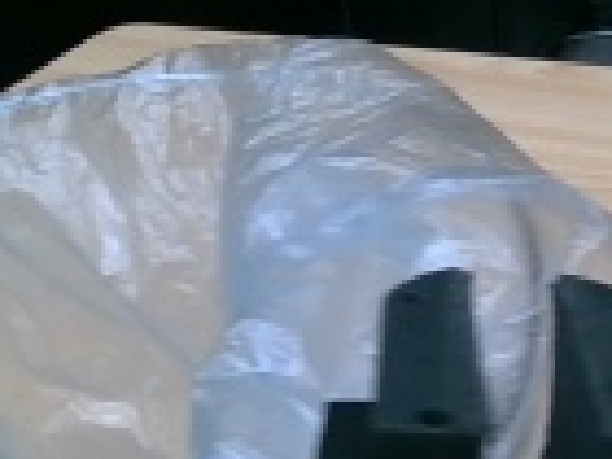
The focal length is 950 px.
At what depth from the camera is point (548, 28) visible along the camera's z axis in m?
1.808

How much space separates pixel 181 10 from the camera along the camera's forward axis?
162.7 cm

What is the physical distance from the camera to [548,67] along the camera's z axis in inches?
20.78

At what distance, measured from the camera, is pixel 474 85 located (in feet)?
1.721

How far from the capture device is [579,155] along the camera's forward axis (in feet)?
1.461
